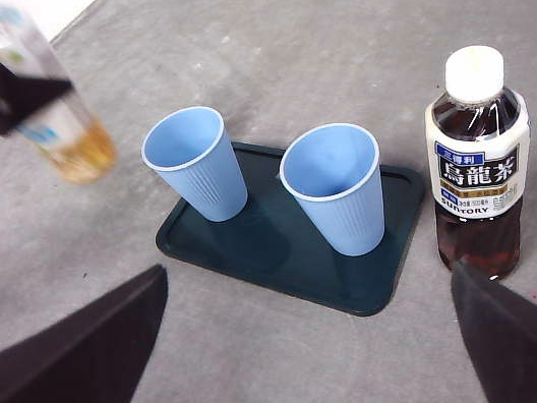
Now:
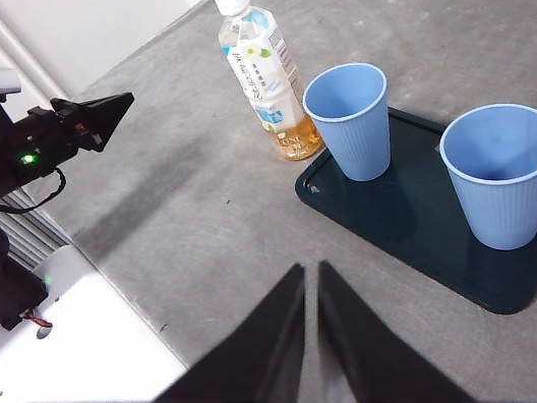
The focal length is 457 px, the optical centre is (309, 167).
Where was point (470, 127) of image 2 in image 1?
[305, 151]
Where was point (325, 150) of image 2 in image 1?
[181, 197]
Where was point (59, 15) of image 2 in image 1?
out of view
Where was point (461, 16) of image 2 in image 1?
[290, 47]
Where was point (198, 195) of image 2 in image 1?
[50, 276]
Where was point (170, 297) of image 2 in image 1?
hidden
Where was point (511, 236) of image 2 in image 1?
[363, 241]
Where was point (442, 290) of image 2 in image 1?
[315, 308]
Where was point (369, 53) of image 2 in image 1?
[212, 93]
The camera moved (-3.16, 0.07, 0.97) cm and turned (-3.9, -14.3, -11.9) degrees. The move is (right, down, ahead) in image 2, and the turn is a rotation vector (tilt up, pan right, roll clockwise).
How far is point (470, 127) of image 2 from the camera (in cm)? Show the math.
Match in image 1: (305, 151)
Lens distortion: small
With the camera's turn undone = (305, 151) rotated by (3.9, 14.3, 11.9) degrees = (428, 130)
Parallax in x = 428 - 470 = -42 px
Pixels from centre = 428 - 309 = 119 px
Depth = (focal length * move right - pixels from centre * move ahead) / parallax = (457 * (-3.16) - 119 * 0.97) / (-42) = (-1444.12 - 115.43) / (-42) = -1559.55 / (-42) = 37.1 cm
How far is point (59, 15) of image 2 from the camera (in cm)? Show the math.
Match in image 1: out of view, so can't triangulate
Estimated depth: about 125.2 cm
